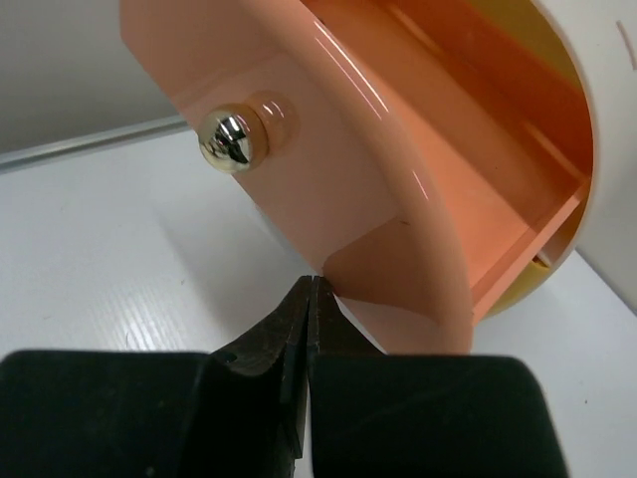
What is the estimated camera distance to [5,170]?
0.32 meters

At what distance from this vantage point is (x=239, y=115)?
0.12 meters

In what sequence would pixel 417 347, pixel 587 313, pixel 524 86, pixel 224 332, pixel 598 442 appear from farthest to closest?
pixel 587 313 → pixel 598 442 → pixel 224 332 → pixel 524 86 → pixel 417 347

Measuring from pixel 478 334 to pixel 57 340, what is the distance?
33.8 cm

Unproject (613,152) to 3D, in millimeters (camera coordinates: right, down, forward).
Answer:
(121, -35, 163)

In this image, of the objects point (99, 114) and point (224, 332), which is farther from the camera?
point (99, 114)

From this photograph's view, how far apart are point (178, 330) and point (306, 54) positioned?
251 millimetres

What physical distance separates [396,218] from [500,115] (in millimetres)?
133

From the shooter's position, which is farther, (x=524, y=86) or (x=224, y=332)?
(x=224, y=332)

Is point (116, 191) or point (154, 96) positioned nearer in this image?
point (116, 191)

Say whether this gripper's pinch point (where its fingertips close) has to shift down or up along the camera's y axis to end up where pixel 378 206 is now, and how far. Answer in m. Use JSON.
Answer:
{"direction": "up", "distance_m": 0.027}

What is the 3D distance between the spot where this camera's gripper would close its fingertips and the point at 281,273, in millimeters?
191

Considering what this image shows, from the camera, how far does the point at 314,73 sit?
3.69 inches

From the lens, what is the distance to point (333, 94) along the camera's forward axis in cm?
9.3

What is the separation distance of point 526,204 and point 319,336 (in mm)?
134

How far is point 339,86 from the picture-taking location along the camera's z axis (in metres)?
0.09

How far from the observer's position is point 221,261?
32.8 cm

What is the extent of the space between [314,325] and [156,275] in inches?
9.85

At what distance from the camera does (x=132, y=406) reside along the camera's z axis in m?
0.03

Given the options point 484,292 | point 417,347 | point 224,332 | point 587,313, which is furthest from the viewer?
point 587,313

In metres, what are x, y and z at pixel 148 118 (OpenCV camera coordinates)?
(-0.192, -0.127, 0.418)

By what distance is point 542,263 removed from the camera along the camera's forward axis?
0.19 meters

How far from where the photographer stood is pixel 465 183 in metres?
0.18

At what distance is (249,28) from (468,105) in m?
0.13

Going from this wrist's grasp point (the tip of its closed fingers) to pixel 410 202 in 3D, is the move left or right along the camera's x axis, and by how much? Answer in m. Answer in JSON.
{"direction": "right", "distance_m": 0.026}

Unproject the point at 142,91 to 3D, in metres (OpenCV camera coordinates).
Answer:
(-0.187, -0.146, 0.392)

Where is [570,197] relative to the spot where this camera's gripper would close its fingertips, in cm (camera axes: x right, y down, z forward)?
(11.1, -3.6, 1.8)
